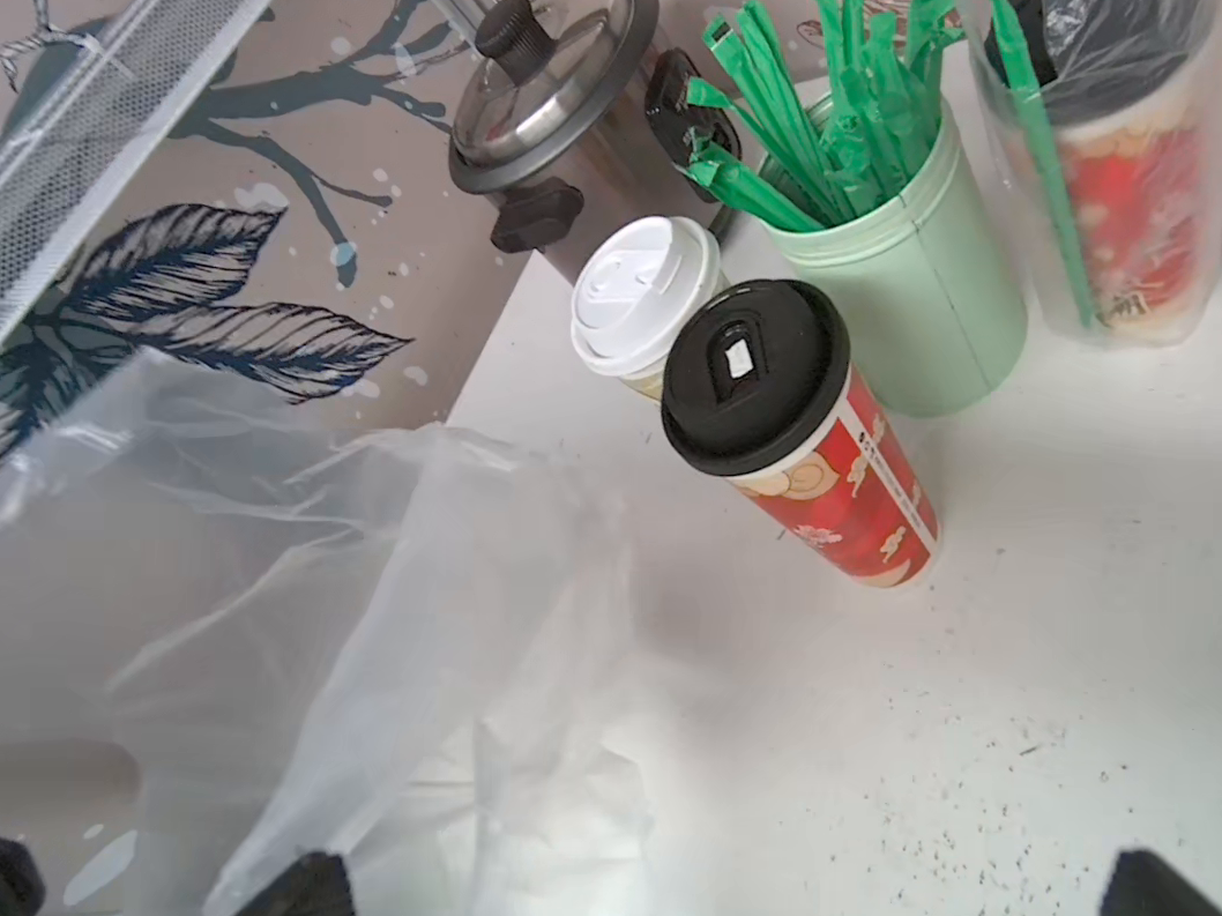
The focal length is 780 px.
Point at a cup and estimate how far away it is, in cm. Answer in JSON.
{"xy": [774, 419], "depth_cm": 30.7}
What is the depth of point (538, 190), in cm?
57.3
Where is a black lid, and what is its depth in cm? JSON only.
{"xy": [759, 352], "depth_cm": 32.2}
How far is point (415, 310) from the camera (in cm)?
83.3
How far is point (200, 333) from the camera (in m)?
0.68
